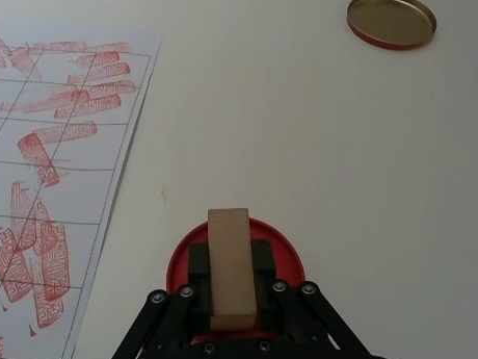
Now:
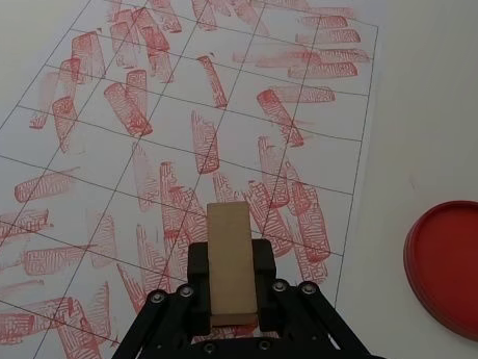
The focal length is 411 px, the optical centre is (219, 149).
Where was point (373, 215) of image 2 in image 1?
[120, 243]
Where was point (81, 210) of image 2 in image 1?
out of view
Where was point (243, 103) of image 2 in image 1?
[3, 151]
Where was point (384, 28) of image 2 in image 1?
[155, 57]
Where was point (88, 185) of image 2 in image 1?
out of view
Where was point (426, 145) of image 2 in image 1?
[183, 163]
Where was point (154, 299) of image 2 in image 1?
on the gripper
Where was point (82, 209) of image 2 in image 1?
out of view
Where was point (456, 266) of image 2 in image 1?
hidden
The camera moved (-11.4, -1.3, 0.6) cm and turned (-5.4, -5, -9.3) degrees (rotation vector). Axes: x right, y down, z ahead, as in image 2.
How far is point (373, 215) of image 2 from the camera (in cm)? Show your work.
In image 1: (120, 243)
Lens distortion: small
Without the rotation = (120, 243) rotated by (5.4, 5, 9.3) degrees = (148, 188)
Disparity in x = 148 - 373 = -225 px
Pixels from centre = 148 - 219 = -71 px
Depth = (focal length * move right - pixels from centre * move ahead) / disparity = (411 * (-11.4) - (-71) * 0.6) / (-225) = (-4685.4 - (-42.6)) / (-225) = -4642.8 / (-225) = 20.6 cm
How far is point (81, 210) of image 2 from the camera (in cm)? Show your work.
In image 1: out of view, so can't triangulate
Depth by eye ~ 20.4 cm
